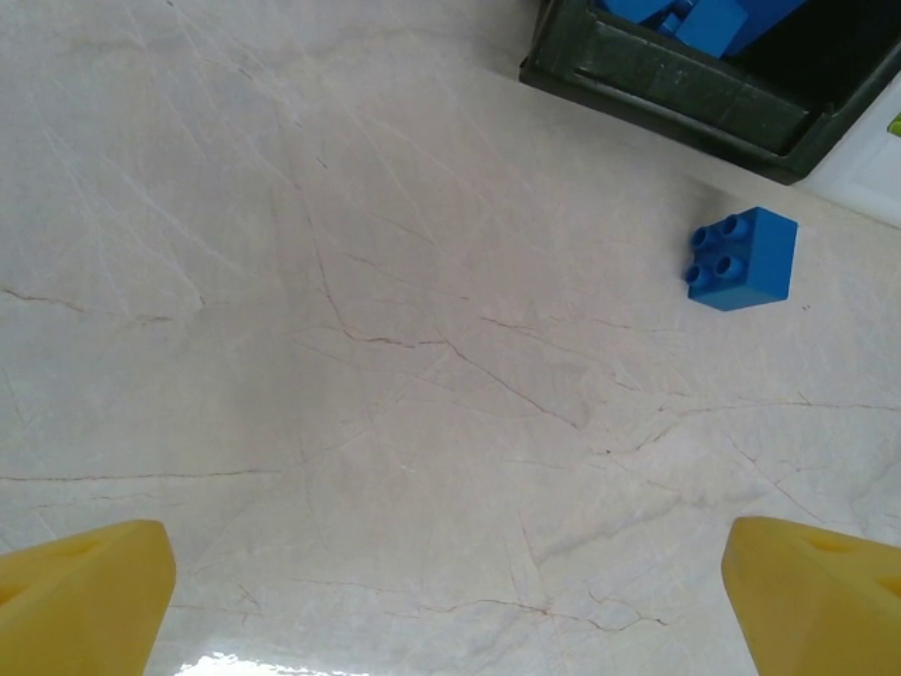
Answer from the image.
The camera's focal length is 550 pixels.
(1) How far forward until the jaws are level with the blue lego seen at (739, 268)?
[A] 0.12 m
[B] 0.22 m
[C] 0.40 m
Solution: [A] 0.12 m
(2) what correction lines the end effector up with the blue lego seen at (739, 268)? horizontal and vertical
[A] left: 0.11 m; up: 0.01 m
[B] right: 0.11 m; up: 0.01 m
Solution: [B] right: 0.11 m; up: 0.01 m
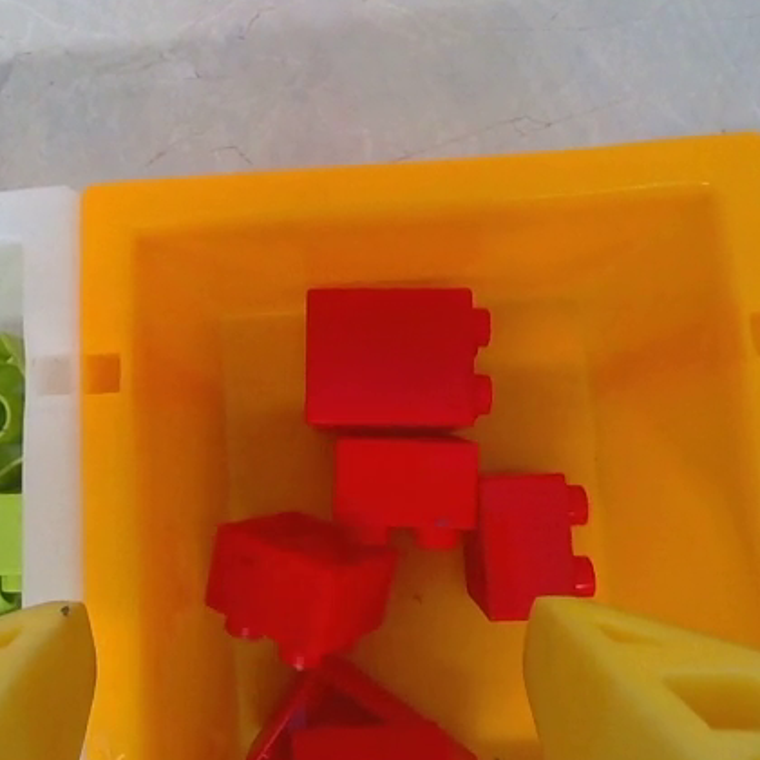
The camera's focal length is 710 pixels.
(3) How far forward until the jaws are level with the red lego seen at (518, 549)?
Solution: 0.06 m
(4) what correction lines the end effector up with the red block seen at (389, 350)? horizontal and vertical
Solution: Right: 0.02 m; up: 0.00 m
